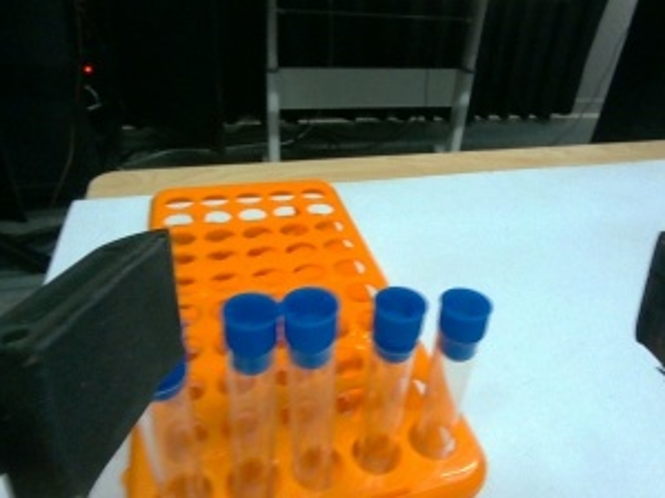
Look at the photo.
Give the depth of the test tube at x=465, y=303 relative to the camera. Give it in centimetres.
About 15.5 cm.
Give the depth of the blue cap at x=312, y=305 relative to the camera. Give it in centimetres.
About 13.5 cm.
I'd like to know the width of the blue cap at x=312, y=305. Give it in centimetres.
About 1.3 cm.
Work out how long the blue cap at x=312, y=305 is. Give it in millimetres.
About 22 mm.
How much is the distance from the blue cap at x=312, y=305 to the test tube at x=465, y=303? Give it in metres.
About 0.051 m.
